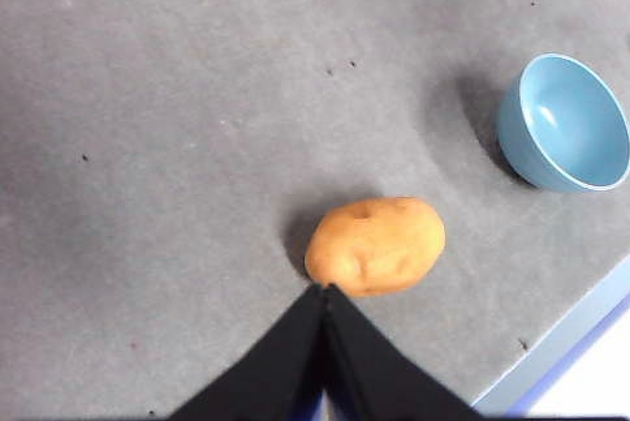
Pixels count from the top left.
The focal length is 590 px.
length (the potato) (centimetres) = 8.7
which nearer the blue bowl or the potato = potato
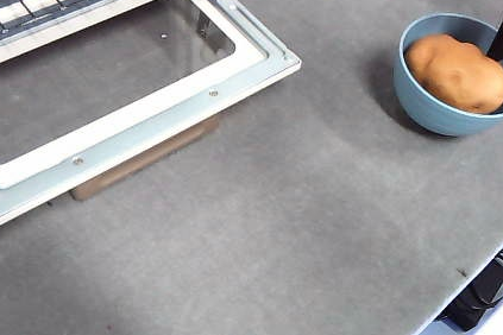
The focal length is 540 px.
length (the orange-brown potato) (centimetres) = 9.0
